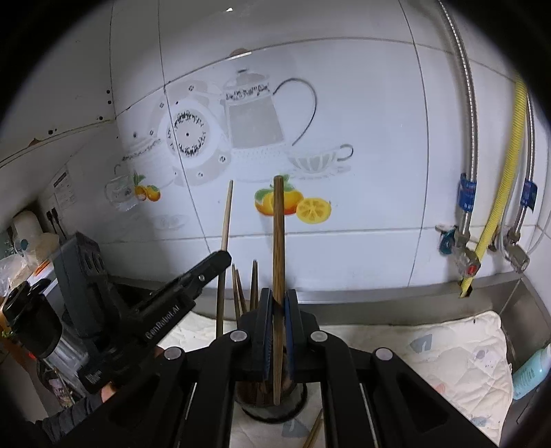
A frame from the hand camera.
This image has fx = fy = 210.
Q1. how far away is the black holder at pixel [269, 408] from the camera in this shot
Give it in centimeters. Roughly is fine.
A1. Depth: 19 centimeters.

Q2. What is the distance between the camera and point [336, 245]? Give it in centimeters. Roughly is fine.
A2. 29 centimeters or so.

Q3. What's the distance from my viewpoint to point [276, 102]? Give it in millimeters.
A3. Somewhere near 207 millimeters.

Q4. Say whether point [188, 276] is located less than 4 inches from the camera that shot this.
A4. no

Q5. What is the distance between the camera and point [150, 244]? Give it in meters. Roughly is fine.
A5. Close to 0.37 meters.

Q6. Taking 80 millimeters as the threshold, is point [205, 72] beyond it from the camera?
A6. yes

